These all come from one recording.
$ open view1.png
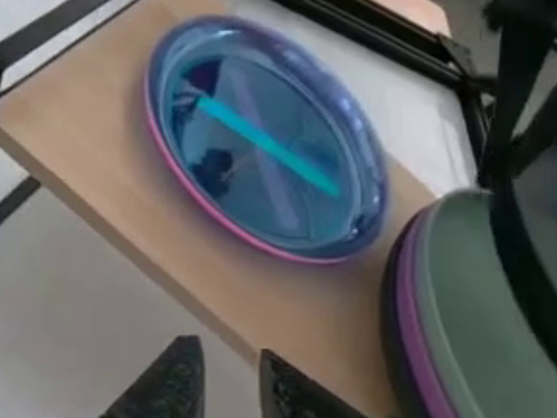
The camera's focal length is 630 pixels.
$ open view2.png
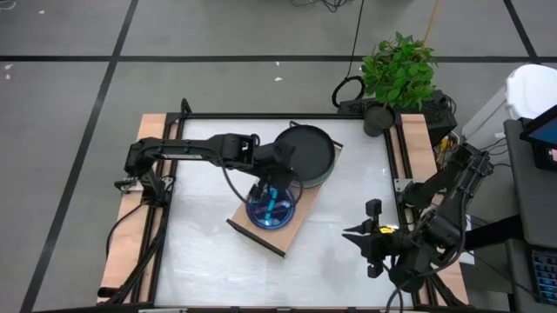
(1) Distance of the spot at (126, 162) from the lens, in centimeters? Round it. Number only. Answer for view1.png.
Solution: 29
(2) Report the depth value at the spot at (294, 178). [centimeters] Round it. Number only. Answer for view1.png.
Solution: 35
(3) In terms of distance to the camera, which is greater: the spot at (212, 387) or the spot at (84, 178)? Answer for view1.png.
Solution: spot at (212, 387)
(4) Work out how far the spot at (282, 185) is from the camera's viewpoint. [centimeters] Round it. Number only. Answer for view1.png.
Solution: 34
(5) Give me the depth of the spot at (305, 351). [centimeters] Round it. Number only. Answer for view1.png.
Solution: 30
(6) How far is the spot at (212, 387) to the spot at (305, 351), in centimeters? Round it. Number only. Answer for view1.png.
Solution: 15
